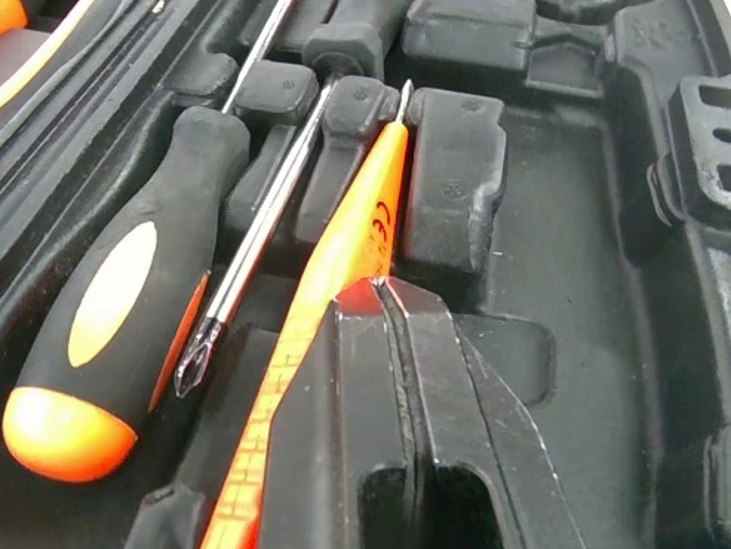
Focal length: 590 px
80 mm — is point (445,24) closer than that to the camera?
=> no
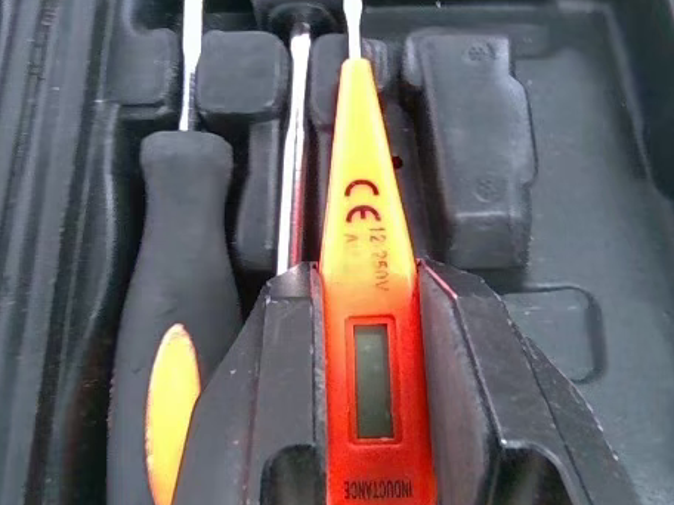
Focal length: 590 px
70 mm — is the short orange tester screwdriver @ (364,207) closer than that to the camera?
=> no
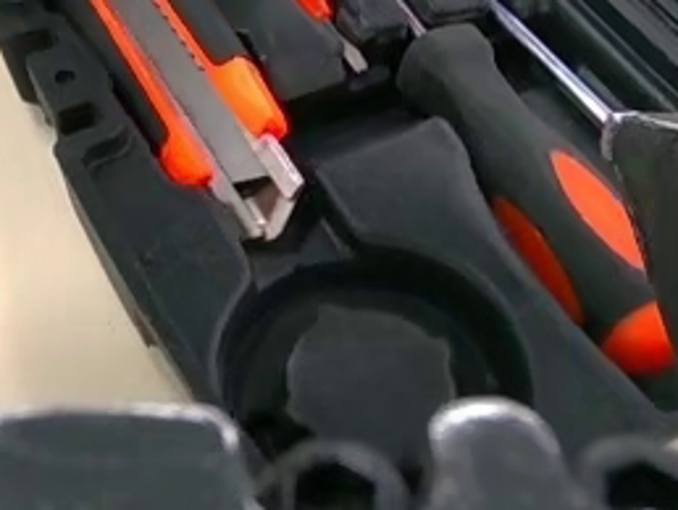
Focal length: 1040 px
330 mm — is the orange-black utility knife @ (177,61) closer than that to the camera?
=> yes
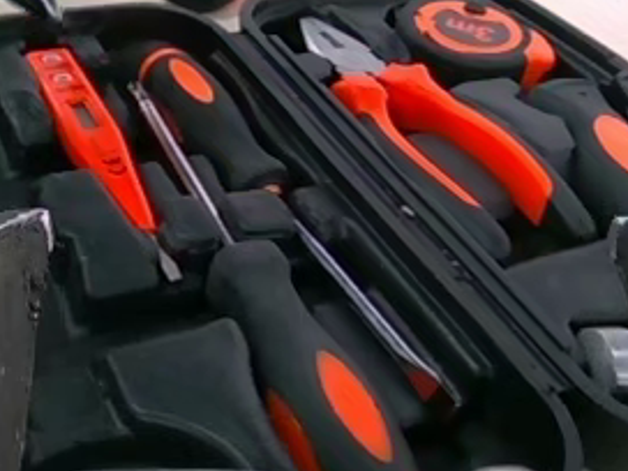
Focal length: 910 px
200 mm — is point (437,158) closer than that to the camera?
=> no
